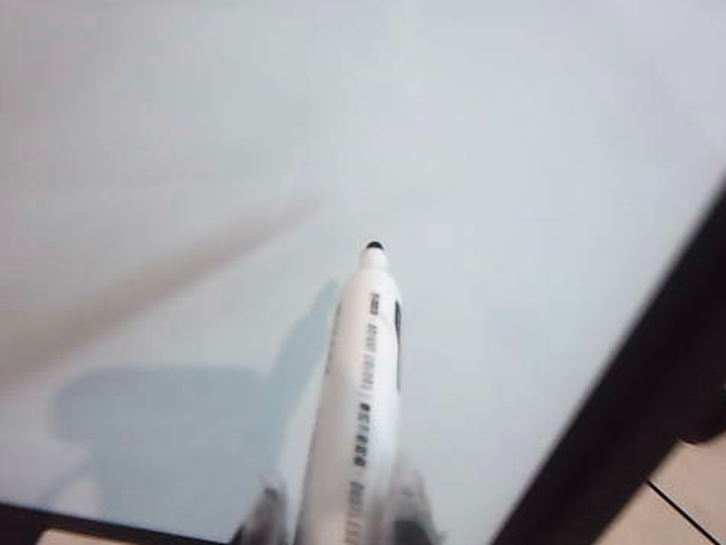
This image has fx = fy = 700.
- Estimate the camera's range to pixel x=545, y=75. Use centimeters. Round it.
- approx. 19 centimeters
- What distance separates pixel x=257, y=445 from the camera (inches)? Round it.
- approx. 12 inches
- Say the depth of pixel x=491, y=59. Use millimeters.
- approx. 185 millimeters
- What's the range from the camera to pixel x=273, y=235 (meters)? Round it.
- approx. 0.23 meters
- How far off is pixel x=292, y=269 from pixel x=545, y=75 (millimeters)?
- approx. 105 millimeters
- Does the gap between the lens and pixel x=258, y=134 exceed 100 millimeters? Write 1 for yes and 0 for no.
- 1
